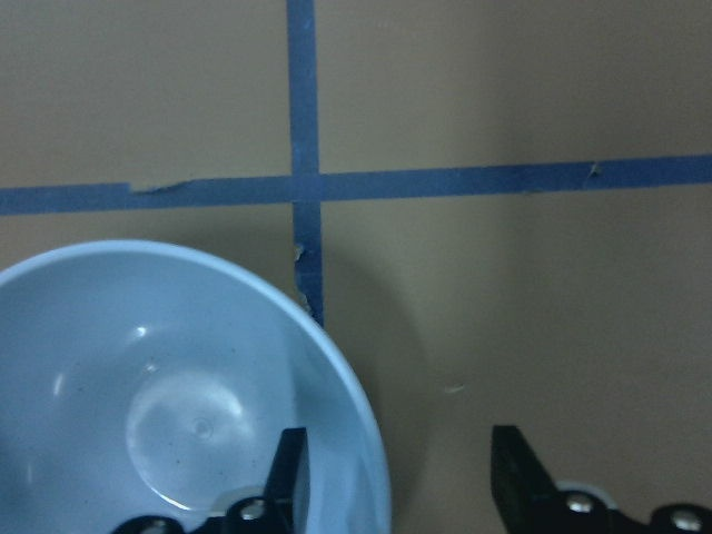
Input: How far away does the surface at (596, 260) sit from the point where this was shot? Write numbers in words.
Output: Eighteen centimetres.
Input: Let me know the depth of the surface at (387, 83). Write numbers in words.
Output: Eighteen centimetres.
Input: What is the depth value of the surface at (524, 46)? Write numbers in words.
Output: Seventeen centimetres.
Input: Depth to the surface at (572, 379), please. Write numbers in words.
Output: Eighteen centimetres.
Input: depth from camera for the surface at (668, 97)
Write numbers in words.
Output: Seventeen centimetres.
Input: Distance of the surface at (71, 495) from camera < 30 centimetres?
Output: Yes.
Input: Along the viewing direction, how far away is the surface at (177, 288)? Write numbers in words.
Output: Seventeen centimetres.
